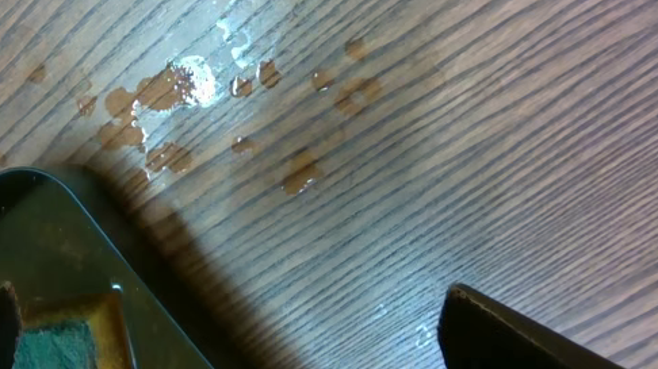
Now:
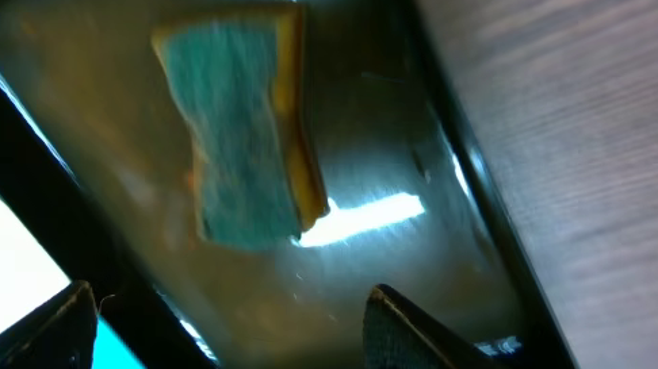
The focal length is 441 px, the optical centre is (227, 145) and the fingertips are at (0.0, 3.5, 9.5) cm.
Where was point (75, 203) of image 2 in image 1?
out of view
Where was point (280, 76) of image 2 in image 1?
[103, 354]
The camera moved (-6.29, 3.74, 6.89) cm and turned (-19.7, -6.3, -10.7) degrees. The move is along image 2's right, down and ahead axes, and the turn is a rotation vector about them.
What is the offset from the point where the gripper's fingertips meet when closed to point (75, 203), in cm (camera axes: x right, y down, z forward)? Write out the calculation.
Match in image 1: out of view, so can't triangulate
Depth: about 22.7 cm
Right of the camera = (x - centre x) * depth / focal length = (75 - 227) * 22.7 / 441 = -7.8 cm
Down from the camera = (y - centre y) * depth / focal length = (203 - 145) * 22.7 / 441 = 3.0 cm
From the fingertips = (right, down, depth) - fingertips = (-7.8, 3.0, 22.7) - (0.0, 3.5, 9.5) = (-7.8, -0.5, 13.2) cm
Between the fingers? no
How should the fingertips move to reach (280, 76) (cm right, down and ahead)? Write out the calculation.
Match in image 1: (103, 354)
Lens distortion: small
With the camera's turn undone = (103, 354) rotated by (19.7, 6.3, 10.7) degrees = (143, 168)
Shift in x = 143 - 280 = -137 px
Pixels from centre = 143 - 227 = -84 px
Depth = (focal length * move right - pixels from centre * move ahead) / shift = (441 * (-6.29) - (-84) * 6.89) / (-137) = (-2773.89 - (-578.76)) / (-137) = -2195.13 / (-137) = 16.0 cm
Right of the camera = (x - centre x) * depth / focal length = (280 - 227) * 16.0 / 441 = 1.9 cm
Down from the camera = (y - centre y) * depth / focal length = (76 - 145) * 16.0 / 441 = -2.5 cm
From the fingertips = (right, down, depth) - fingertips = (1.9, -2.5, 16.0) - (0.0, 3.5, 9.5) = (1.9, -6.0, 6.5) cm
Between the fingers? no
